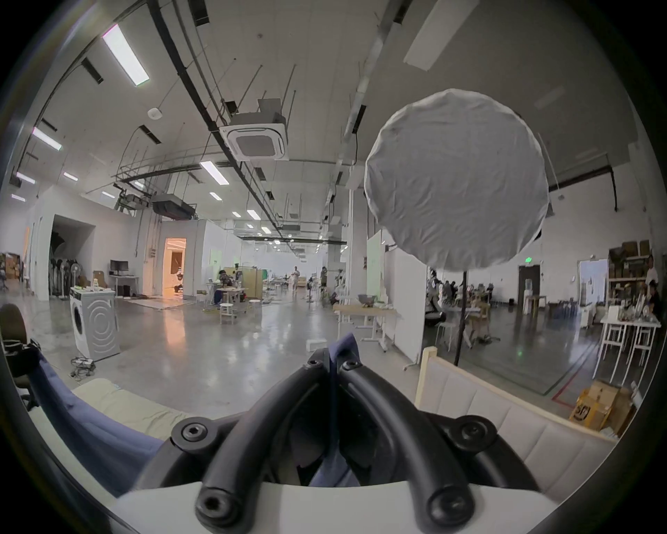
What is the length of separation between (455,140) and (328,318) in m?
5.001

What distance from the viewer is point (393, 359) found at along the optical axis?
2.623m

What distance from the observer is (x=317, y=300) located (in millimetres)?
6796

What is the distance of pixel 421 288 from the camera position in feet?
8.041

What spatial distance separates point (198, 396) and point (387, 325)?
3.176 meters

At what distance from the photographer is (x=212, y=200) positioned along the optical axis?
6175 millimetres

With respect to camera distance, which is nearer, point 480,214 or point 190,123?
point 480,214

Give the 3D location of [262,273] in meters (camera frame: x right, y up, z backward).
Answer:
(-2.403, -0.219, -6.344)

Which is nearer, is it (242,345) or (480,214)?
(480,214)

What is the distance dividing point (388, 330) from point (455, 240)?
9.965 ft

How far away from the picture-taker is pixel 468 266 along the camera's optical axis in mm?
808

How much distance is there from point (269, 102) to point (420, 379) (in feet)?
17.355

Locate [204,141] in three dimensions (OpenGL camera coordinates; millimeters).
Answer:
(-3356, 3259, -3711)

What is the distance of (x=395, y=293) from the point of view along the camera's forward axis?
3.345 m

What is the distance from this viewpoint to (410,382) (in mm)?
1950

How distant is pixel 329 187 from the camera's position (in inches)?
265.52

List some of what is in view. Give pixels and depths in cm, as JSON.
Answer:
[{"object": "round white lamp shade", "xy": [456, 180], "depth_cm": 62.1}]

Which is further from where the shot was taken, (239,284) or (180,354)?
(239,284)
